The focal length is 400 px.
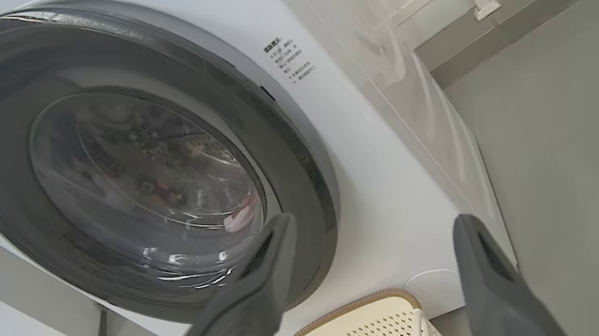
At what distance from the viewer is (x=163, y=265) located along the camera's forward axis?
0.659m

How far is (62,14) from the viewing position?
0.386 m

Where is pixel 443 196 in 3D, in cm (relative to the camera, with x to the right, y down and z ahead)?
(18.1, 3.6, 48.3)

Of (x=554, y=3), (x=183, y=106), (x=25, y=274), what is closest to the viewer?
(x=183, y=106)

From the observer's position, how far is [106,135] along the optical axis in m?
0.584

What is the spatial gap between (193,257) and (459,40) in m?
1.036

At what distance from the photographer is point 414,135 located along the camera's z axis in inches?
19.75

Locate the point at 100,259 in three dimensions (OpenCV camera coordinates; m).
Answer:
(-0.301, 0.141, 0.647)

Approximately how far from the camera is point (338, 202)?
0.498 m

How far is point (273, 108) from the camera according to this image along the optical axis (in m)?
0.403

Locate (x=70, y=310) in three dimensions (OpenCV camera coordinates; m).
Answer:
(-1.067, 0.672, 1.976)

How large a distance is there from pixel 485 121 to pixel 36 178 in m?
0.917

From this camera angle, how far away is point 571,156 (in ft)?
2.232

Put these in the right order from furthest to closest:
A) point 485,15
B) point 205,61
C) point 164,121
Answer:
point 485,15, point 164,121, point 205,61

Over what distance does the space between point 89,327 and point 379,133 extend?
79.33 inches

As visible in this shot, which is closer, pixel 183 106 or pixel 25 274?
pixel 183 106

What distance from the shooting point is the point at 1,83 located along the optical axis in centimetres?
45.8

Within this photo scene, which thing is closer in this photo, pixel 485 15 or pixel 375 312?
pixel 375 312

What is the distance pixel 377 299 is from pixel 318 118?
0.316 meters

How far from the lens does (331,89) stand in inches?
16.81

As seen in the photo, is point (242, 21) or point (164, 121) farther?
point (164, 121)

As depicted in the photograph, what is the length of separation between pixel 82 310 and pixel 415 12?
6.547 ft

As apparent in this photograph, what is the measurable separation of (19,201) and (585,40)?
1.163 metres
